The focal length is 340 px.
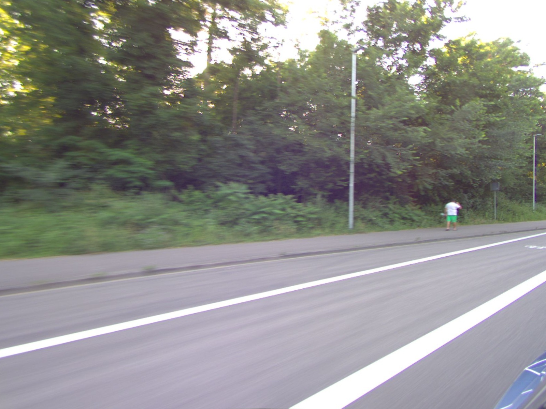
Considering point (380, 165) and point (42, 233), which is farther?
point (380, 165)

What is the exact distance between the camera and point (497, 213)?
89.6 ft

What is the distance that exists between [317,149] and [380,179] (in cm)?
570

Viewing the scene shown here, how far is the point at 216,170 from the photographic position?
15.3 meters

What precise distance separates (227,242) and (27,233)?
226 inches

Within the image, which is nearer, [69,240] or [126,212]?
[69,240]

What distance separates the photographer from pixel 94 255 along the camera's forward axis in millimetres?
8684

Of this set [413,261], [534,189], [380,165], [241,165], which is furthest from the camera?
[534,189]

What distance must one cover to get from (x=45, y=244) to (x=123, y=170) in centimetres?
711

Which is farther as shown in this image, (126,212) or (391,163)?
(391,163)

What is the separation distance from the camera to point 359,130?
1838cm

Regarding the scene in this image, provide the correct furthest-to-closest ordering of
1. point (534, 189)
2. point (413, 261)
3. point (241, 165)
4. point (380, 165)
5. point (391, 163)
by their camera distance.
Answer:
point (534, 189), point (380, 165), point (241, 165), point (391, 163), point (413, 261)

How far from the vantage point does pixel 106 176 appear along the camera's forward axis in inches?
585

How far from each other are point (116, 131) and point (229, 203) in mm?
9282

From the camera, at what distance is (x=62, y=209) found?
11.0 m

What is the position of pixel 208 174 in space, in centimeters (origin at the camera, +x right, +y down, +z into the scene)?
(-293, -132, 1533)

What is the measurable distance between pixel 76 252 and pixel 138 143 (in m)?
6.66

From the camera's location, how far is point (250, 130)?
16464 millimetres

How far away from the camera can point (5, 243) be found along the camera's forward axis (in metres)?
7.99

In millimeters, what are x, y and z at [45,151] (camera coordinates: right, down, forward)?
(-13735, -3058, 20053)

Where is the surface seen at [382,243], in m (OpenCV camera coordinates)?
(3.97, 1.37, 12.47)

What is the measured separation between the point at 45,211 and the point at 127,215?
273 cm

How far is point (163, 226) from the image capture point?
11220 mm
